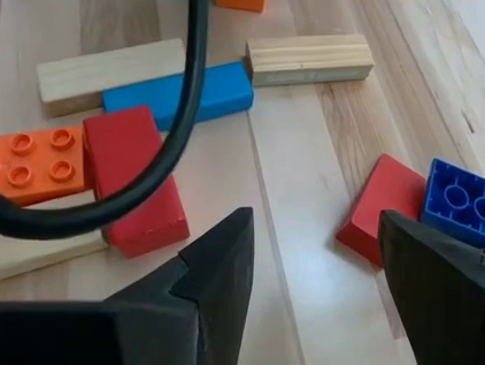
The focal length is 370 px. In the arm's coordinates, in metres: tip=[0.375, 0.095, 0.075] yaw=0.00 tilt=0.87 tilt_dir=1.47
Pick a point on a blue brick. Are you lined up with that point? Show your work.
Blue brick: pixel (472, 206)
Going straight down, the gripper lands at: (286, 278)
Offset right in the picture ≈ 0.091 m
Offset up in the picture ≈ 0.033 m
Picture right, in the arm's axes = (cos(yaw), sin(yaw)) = (cos(0.00), sin(0.00)) = (1.000, 0.000)
Picture up, in the arm's axes = (-sin(yaw), cos(yaw)) = (0.000, 1.000)
Move = offset right × picture right + offset up × picture up = 0.091 × (1.000, 0.000) + 0.033 × (0.000, 1.000) = (0.091, 0.033) m
New position = tip + move = (0.375, 0.095) + (0.091, 0.033) = (0.466, 0.128) m
Length of the move = √(0.091² + 0.033²) = 0.097 m
Lined up (within 0.02 m)? 0.097 ≥ 0.02, so no
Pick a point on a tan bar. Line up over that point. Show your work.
Tan bar: pixel (309, 56)
Going straight down, the gripper lands at: (286, 278)
Offset right in the picture ≈ 0.011 m
Offset up in the picture ≈ 0.123 m
Picture right, in the arm's axes = (cos(yaw), sin(yaw)) = (cos(0.00), sin(0.00)) = (1.000, 0.000)
Picture up, in the arm's axes = (-sin(yaw), cos(yaw)) = (0.000, 1.000)
Move = offset right × picture right + offset up × picture up = 0.011 × (1.000, 0.000) + 0.123 × (0.000, 1.000) = (0.011, 0.123) m
New position = tip + move = (0.375, 0.095) + (0.011, 0.123) = (0.386, 0.218) m
Length of the move = √(0.011² + 0.123²) = 0.123 m
Lined up before moving (within 0.02 m)? 0.123 ≥ 0.02, so no
